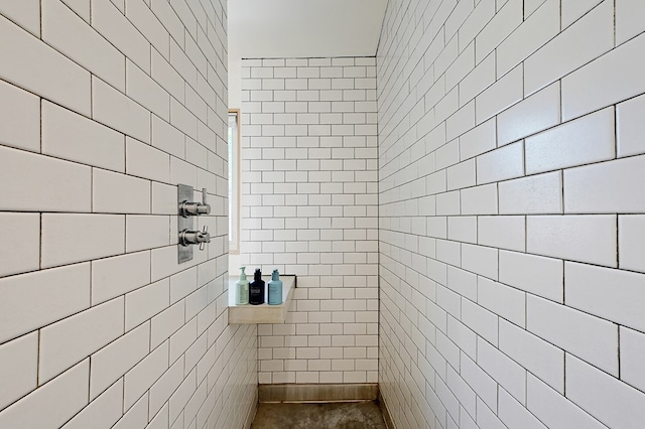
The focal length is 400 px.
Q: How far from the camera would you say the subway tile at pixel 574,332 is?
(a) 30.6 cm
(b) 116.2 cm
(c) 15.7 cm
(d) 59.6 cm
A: d
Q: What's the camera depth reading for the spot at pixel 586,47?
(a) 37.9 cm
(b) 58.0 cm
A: b
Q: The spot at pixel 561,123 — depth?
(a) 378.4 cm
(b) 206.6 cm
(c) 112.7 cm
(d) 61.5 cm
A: d
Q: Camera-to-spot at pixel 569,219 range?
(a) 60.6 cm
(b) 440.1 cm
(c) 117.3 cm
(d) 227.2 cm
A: a
